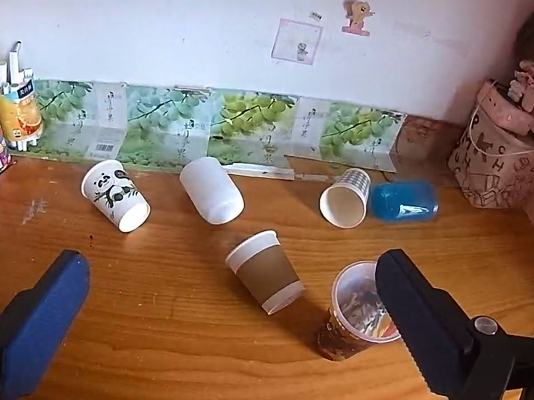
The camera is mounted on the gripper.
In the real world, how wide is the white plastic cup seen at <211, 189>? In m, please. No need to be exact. Looks like 0.07 m.
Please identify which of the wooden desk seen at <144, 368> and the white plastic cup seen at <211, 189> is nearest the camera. The wooden desk is in front.
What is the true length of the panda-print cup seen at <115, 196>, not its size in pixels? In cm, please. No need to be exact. 11 cm end to end.
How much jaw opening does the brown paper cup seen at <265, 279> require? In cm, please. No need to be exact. 6 cm or so.
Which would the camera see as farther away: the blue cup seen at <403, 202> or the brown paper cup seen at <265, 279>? It's the blue cup.
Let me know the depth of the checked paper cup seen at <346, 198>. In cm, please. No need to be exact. The depth is 49 cm.
